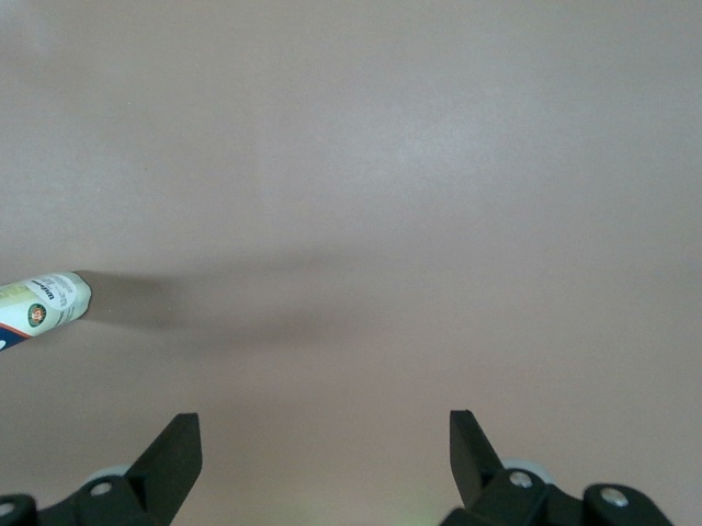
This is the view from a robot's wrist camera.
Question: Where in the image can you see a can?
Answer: (45, 301)

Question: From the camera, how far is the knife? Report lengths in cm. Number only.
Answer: Can't see any knife

